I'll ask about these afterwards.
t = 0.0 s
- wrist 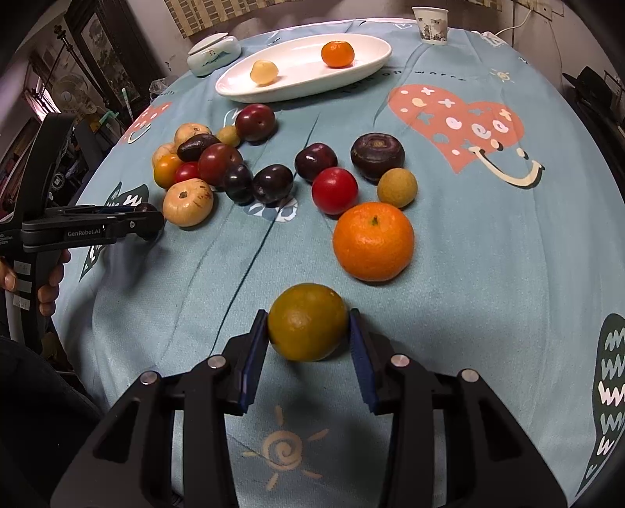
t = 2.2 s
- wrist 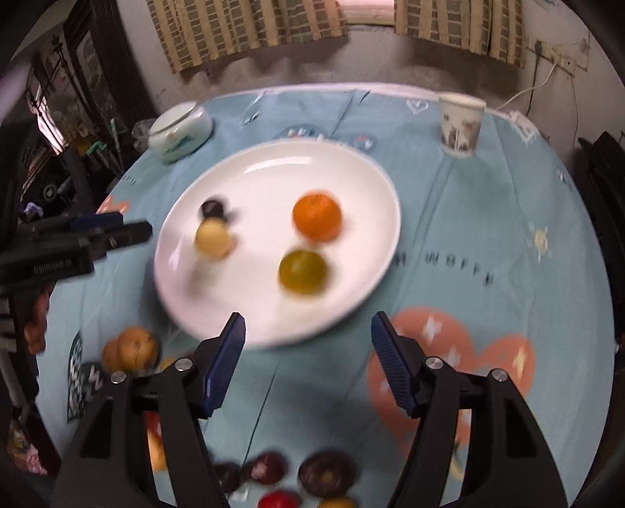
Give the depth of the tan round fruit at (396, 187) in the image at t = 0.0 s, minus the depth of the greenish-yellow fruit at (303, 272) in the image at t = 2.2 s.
-0.043 m
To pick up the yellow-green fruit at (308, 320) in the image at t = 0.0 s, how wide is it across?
approx. 0.037 m
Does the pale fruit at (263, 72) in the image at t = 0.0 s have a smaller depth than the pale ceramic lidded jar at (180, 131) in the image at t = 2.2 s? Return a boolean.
true
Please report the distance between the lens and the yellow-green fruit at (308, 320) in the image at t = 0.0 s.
approx. 0.099 m
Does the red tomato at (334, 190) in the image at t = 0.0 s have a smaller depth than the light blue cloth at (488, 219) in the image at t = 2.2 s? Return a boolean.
true
